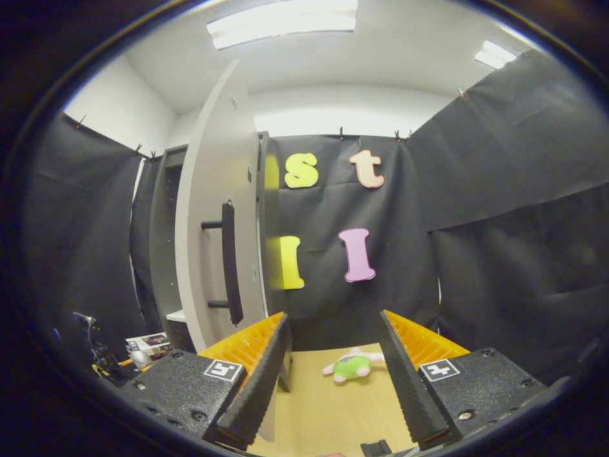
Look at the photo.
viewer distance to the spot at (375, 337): 82.7 cm.
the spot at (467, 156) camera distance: 60.0 cm.
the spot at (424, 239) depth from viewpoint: 86.5 cm.
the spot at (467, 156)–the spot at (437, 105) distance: 144.8 cm.
